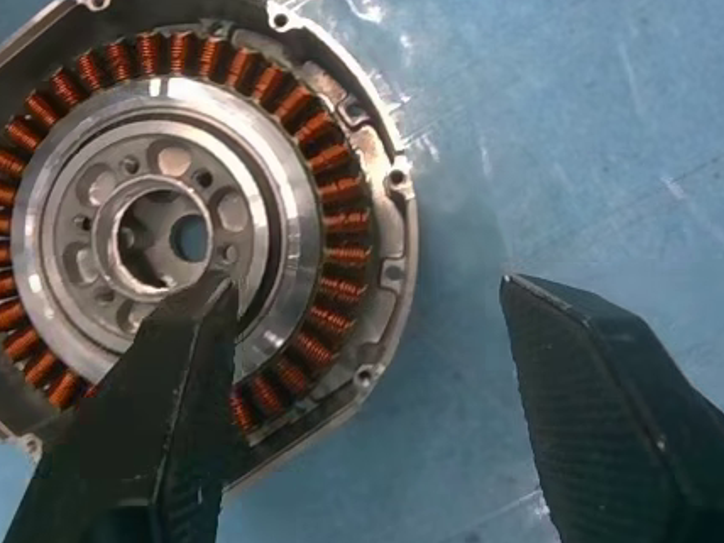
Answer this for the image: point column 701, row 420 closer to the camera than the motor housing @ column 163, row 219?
Yes.
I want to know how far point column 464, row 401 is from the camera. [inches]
6 in.
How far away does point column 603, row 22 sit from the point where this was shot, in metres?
0.15 m.
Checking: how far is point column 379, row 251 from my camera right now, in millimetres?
131 mm.
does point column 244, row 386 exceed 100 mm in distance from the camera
Yes.
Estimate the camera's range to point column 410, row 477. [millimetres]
160 mm.
